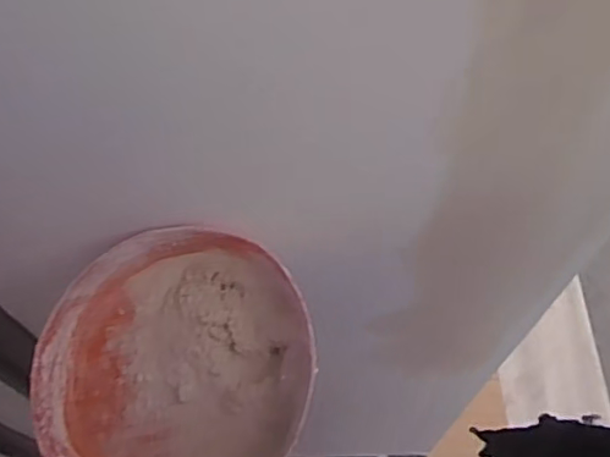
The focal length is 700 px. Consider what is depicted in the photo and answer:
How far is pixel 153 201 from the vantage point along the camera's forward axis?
691 mm

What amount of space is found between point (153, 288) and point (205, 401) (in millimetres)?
97

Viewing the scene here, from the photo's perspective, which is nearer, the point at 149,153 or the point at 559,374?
the point at 149,153

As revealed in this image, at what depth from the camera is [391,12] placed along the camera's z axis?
2.434 feet

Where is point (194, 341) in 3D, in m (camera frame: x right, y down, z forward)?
(-0.083, 0.085, 0.528)

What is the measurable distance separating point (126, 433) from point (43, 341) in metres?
0.096

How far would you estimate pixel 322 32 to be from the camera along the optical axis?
729mm

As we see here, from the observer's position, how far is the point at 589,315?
1958 mm

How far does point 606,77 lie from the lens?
14.85 inches

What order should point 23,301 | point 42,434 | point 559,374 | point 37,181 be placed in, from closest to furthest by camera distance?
point 42,434
point 37,181
point 23,301
point 559,374

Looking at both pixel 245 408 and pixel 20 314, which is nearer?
pixel 245 408

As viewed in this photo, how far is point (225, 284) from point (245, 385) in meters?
0.078

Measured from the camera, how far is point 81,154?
621 mm

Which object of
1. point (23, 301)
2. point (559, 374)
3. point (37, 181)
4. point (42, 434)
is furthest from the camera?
point (559, 374)

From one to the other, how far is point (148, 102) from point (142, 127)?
0.025 m

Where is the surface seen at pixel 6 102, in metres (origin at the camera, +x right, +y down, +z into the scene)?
(-0.230, -0.097, 0.545)

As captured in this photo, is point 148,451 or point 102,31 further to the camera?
point 102,31

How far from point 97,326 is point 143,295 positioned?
43mm

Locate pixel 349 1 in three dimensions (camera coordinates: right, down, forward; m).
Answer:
(0.046, -0.236, 0.732)

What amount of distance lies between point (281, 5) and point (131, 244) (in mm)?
317

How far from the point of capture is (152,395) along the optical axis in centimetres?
53.7

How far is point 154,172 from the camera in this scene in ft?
2.243

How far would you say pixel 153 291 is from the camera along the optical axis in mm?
551
